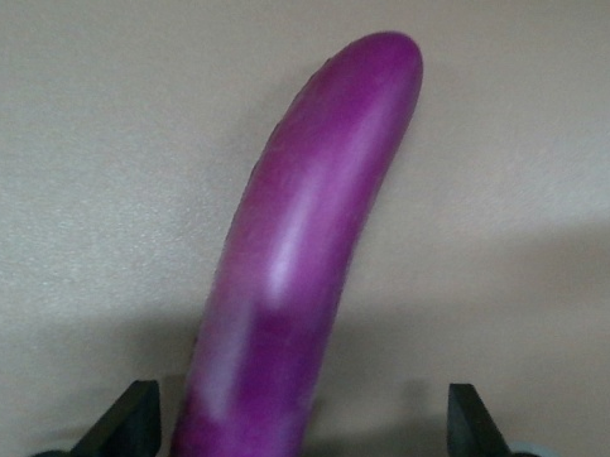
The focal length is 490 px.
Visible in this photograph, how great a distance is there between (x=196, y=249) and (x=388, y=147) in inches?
2.99

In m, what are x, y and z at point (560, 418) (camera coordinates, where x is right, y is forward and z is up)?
(0.106, 0.199, -0.079)

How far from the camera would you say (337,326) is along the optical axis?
7.21 inches

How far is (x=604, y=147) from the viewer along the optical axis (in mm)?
223

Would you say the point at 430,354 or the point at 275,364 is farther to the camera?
the point at 430,354

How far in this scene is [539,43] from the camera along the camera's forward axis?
0.731 feet

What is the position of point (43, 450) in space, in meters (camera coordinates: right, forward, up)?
(-0.080, 0.158, -0.068)

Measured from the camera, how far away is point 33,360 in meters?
0.160

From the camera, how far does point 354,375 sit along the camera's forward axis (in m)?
0.182

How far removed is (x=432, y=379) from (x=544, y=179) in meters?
0.102

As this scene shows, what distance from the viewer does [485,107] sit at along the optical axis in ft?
0.692

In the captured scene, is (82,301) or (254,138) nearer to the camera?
(82,301)

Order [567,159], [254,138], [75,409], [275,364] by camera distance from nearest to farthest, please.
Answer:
1. [275,364]
2. [75,409]
3. [254,138]
4. [567,159]

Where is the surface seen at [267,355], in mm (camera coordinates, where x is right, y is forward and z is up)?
(-10, 140, -36)

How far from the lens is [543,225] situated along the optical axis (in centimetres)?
21.0

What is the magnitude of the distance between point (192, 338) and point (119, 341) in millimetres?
23

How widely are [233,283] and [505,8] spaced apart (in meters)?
0.183

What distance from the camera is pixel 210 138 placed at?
0.597 feet

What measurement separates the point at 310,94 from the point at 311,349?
8.4cm

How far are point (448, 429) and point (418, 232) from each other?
7.7cm

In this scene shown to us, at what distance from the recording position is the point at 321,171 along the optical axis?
154 millimetres

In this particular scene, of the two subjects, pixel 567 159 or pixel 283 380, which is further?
pixel 567 159

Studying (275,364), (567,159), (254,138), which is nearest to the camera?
(275,364)
